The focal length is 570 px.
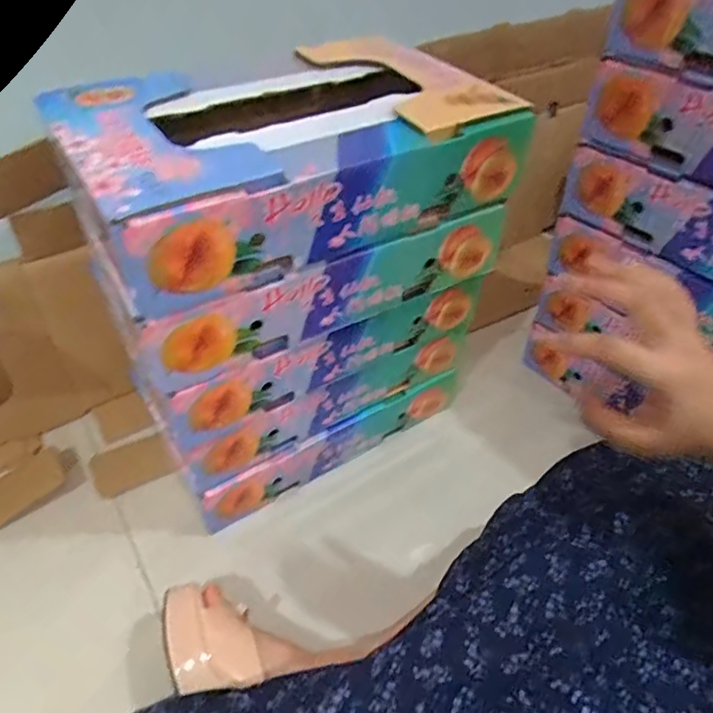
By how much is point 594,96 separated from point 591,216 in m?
0.141

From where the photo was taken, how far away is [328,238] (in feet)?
1.643

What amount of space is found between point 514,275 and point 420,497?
51.1 cm

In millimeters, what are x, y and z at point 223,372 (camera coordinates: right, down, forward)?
(-127, 15, 548)

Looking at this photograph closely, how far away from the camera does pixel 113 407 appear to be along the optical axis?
87.8 cm

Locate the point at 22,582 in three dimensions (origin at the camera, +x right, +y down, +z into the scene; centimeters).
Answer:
(-39.9, 27.0, 68.7)

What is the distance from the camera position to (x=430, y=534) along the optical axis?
88.0cm

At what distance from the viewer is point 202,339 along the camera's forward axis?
502 mm

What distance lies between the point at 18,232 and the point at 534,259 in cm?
92.5

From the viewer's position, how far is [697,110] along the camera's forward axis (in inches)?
23.12

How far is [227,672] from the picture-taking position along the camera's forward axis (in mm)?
542

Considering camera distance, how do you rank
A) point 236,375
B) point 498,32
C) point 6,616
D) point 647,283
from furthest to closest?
point 498,32 > point 6,616 > point 236,375 > point 647,283

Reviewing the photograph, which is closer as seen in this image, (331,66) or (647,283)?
(647,283)

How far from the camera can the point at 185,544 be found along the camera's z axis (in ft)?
2.381

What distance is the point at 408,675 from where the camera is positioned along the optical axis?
0.404 m

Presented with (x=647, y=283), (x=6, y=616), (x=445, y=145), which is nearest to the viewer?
(x=647, y=283)

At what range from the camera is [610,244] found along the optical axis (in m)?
0.740

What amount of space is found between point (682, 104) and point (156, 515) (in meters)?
0.776

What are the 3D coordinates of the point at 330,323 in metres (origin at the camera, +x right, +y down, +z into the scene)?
(-0.026, -0.033, 0.581)

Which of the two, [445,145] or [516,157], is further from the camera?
[516,157]

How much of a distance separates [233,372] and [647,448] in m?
0.361

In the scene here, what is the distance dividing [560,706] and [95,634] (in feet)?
1.686

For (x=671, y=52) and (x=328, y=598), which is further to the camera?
(x=328, y=598)
